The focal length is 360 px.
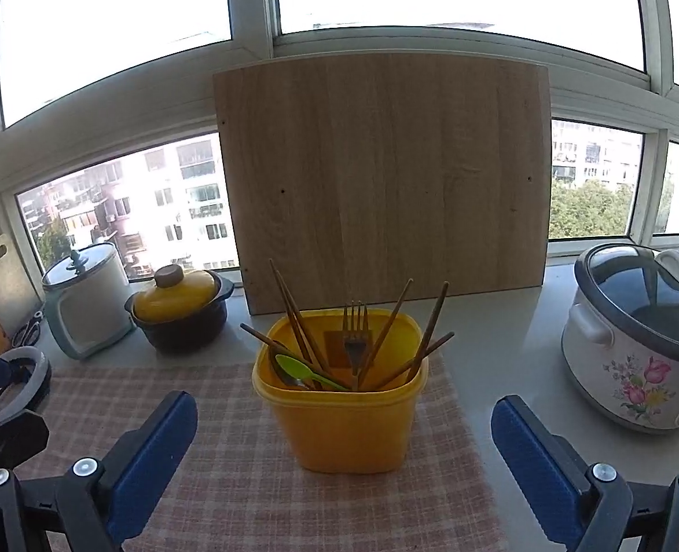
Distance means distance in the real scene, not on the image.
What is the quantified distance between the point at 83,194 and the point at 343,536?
2.551ft

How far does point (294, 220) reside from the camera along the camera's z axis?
550 millimetres

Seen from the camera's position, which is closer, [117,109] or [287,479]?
[287,479]

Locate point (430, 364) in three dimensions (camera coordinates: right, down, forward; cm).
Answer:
(12.3, 11.9, 45.7)

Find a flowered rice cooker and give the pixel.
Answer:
(652, 339)

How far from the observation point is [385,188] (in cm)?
53.6

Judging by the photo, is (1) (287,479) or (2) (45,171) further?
(2) (45,171)

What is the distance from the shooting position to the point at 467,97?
0.481 metres

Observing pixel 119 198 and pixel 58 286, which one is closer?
pixel 58 286

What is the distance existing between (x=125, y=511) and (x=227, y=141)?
0.526 metres

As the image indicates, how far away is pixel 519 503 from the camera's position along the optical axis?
0.875 ft

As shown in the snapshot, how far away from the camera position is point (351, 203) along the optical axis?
21.38 inches

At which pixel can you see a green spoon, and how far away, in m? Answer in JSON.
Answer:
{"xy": [298, 368], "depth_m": 0.307}

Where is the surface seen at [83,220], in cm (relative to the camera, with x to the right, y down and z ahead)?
(-56.9, -12.9, 63.7)

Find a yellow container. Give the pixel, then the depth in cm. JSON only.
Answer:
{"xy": [345, 431], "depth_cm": 27.7}

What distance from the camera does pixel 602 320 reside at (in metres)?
0.303

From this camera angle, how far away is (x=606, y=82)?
1.576 ft

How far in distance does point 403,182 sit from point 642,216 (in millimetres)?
689

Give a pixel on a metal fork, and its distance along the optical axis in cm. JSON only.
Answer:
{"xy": [355, 327], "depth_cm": 35.0}

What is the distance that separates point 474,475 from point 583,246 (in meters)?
0.655

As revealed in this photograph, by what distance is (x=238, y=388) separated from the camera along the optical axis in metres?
0.451
